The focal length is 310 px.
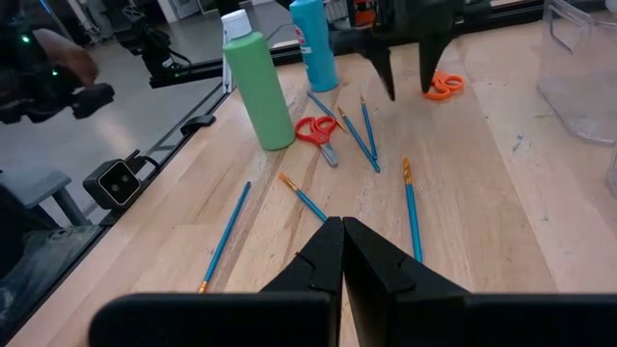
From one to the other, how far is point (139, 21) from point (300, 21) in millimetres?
448

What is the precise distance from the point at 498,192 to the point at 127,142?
9.797 feet

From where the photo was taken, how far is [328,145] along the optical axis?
0.381 metres

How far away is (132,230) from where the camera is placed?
1.141 ft

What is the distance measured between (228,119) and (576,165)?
460mm

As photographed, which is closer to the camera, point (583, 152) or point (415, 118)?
point (583, 152)

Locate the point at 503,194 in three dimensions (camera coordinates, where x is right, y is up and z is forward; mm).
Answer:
(165, -17, 262)

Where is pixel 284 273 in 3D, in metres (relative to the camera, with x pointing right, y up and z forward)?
(-0.005, -0.021, 0.065)

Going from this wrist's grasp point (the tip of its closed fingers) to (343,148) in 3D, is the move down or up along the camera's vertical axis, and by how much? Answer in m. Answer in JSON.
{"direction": "up", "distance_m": 0.050}

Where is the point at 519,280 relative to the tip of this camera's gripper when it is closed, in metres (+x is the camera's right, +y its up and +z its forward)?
(0.128, -0.052, 0.094)

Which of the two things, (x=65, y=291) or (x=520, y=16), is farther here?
(x=520, y=16)

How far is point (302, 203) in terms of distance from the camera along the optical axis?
0.314 meters

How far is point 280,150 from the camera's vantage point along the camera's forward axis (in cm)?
40.5

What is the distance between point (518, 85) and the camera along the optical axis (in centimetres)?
38.9

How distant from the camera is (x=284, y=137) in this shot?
40.2cm

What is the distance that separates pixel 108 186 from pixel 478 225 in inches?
15.39

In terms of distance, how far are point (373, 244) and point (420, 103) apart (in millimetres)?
374

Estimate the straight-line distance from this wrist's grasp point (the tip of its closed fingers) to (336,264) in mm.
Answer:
41

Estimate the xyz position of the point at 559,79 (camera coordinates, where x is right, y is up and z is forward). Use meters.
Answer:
(0.260, 0.099, 0.319)

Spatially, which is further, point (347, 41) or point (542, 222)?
point (347, 41)

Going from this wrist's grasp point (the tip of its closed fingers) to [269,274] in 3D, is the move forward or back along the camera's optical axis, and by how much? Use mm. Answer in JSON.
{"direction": "forward", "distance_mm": 147}

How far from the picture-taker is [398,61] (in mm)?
544

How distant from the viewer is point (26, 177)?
727 mm

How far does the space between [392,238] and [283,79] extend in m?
0.449

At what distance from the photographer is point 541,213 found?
238 mm

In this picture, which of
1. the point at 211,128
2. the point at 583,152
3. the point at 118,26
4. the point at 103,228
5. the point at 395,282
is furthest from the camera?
the point at 118,26

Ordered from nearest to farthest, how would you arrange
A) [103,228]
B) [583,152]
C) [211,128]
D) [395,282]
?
[395,282]
[583,152]
[103,228]
[211,128]
